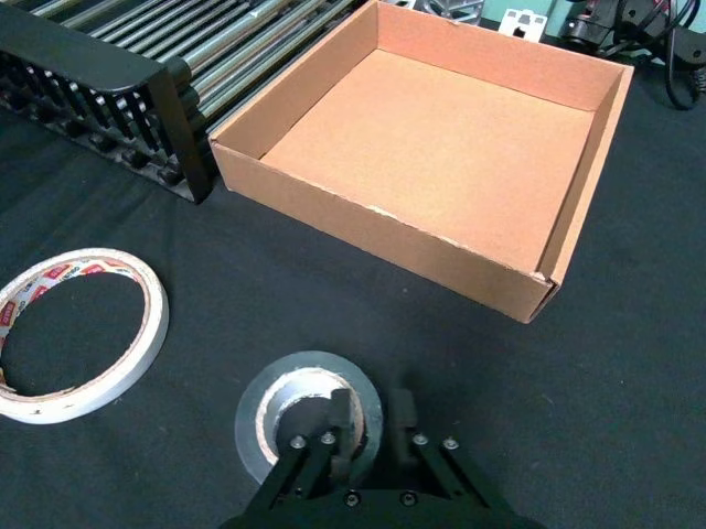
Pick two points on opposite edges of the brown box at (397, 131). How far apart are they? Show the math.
True span ≈ 20.2 cm
Opposite edges: (266, 86), (590, 199)
Span in the image = sqrt((590 - 266)^2 + (199 - 86)^2) = 343 px
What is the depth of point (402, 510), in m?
0.114
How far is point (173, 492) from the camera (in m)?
0.181
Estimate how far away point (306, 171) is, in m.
0.288
